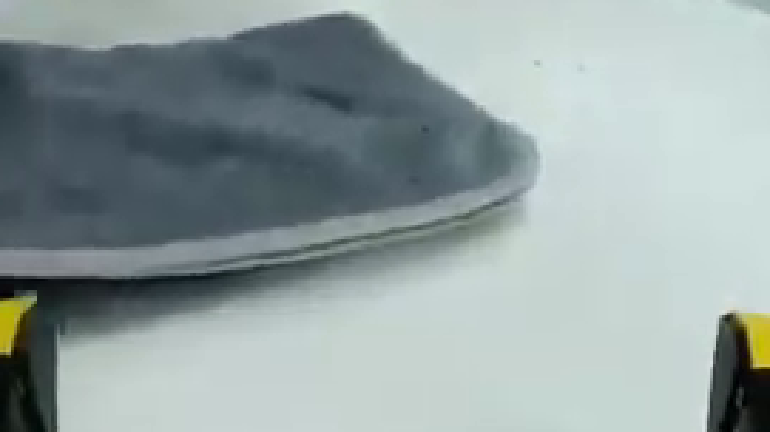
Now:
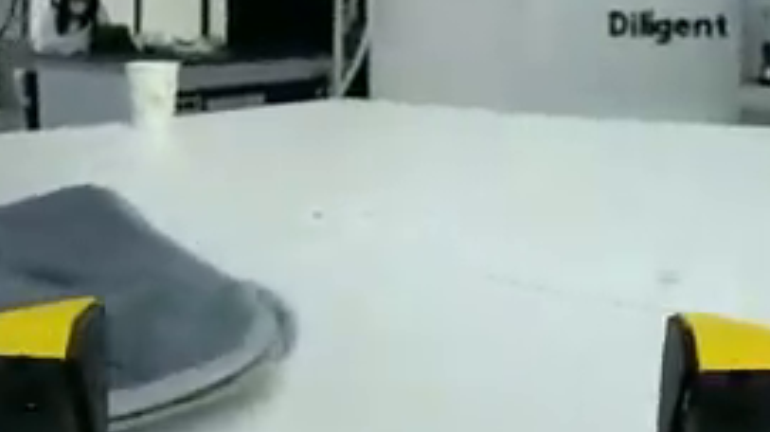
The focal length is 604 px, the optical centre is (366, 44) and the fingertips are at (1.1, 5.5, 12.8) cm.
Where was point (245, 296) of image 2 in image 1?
[507, 132]
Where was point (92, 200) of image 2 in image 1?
[352, 28]
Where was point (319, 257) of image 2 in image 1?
[544, 107]
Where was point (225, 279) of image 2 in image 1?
[483, 115]
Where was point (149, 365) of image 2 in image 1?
[438, 183]
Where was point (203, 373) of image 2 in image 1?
[476, 196]
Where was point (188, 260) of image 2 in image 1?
[449, 93]
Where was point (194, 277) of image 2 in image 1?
[457, 109]
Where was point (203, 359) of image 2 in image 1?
[478, 183]
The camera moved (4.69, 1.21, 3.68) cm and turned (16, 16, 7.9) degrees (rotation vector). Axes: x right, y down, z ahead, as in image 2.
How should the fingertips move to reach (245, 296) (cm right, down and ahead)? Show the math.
In image 1: (507, 132)
Lens distortion: too large to triangulate
Depth ~ 21.3 cm
Right of the camera ~ -4.6 cm
Down from the camera ~ 9.6 cm
From the fingertips = (right, down, depth) - fingertips = (-4.6, 9.6, 21.3) - (1.1, 5.5, 12.8) = (-5.7, 4.1, 8.5) cm
Between the fingers? no
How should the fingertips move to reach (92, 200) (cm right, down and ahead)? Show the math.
In image 1: (352, 28)
Lens distortion: too large to triangulate
Depth ~ 29.0 cm
Right of the camera ~ -14.6 cm
Down from the camera ~ 8.3 cm
From the fingertips = (right, down, depth) - fingertips = (-14.6, 8.3, 29.0) - (1.1, 5.5, 12.8) = (-15.7, 2.8, 16.2) cm
Between the fingers? no
